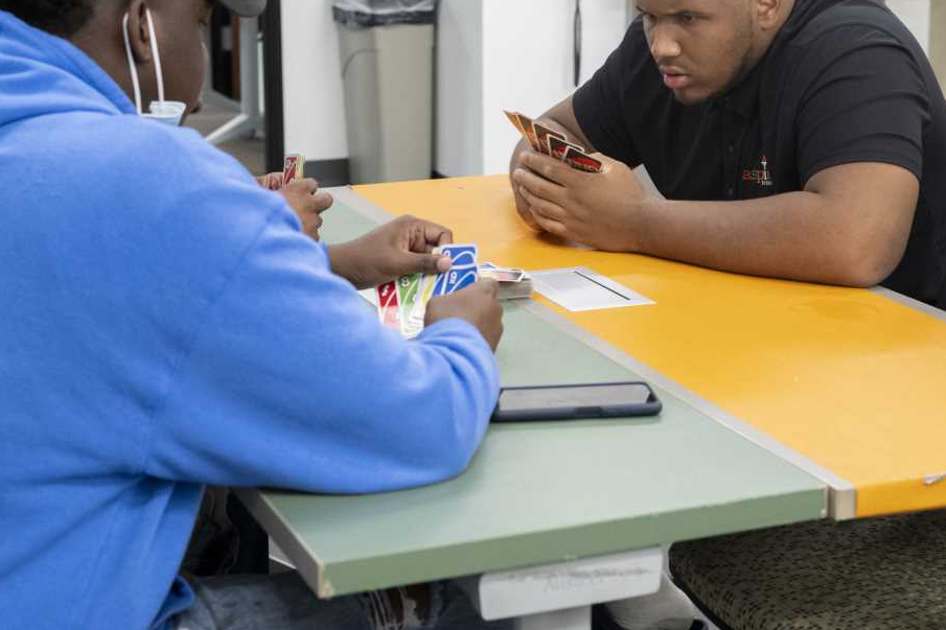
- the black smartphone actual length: 0.17m
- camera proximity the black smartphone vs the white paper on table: the black smartphone
